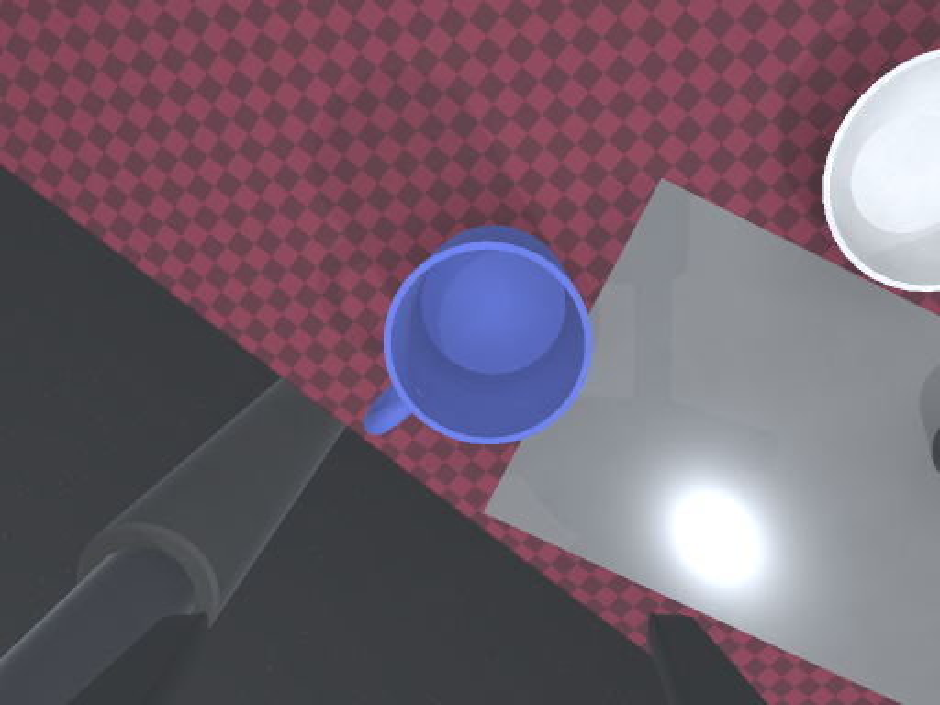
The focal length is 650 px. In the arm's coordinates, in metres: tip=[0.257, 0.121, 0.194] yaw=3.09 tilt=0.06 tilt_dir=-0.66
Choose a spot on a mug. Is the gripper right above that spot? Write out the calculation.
Mug: at (485, 340)
Going straight down, the gripper lands at: (481, 339)
Offset right in the picture: about 0.003 m
Offset up in the picture: about -0.001 m
Picture right, in the arm's axes = (cos(yaw), sin(yaw)) = (cos(3.09), sin(3.09)) = (-0.999, 0.052)
Picture up, in the arm's axes = (-sin(yaw), cos(yaw)) = (-0.052, -0.999)
Move = offset right * picture right + offset up * picture up = 0.003 * (-0.999, 0.052) + (-0.001) * (-0.052, -0.999) = (-0.003, 0.001) m
Goal = tip + move = (0.257, 0.121) + (-0.003, 0.001) = (0.254, 0.122) m
Length of the move = sqrt((-0.003)^2 + 0.001^2) = 0.003 m
Lined up (within 0.02 m)? 0.003 < 0.02, so yes
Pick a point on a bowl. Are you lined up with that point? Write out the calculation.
Bowl: at (891, 179)
Going straight down, the gripper lands at: (481, 339)
Offset right in the picture: about 0.208 m
Offset up in the picture: about 0.084 m
Picture right, in the arm's axes = (cos(yaw), sin(yaw)) = (cos(3.09), sin(3.09)) = (-0.999, 0.052)
Picture up, in the arm's axes = (-sin(yaw), cos(yaw)) = (-0.052, -0.999)
Move = offset right * picture right + offset up * picture up = 0.208 * (-0.999, 0.052) + 0.084 * (-0.052, -0.999) = (-0.212, -0.073) m
Goal = tip + move = (0.257, 0.121) + (-0.212, -0.073) = (0.045, 0.048) m
Length of the move = sqrt((-0.212)^2 + (-0.073)^2) = 0.224 m
Lined up (within 0.02 m)? 0.224 >= 0.02, so no
